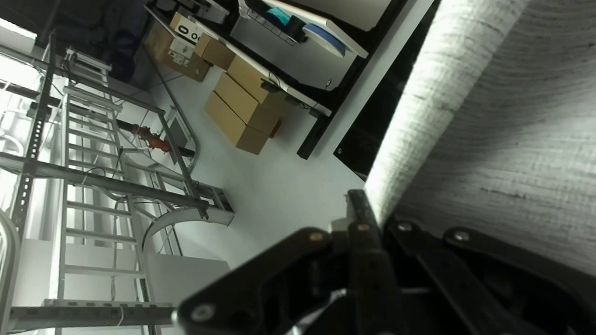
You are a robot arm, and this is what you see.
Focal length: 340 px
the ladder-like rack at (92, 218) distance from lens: 5.0 ft
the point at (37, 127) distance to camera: 5.7 ft
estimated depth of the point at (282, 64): 7.4 ft
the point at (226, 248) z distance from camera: 7.2 ft
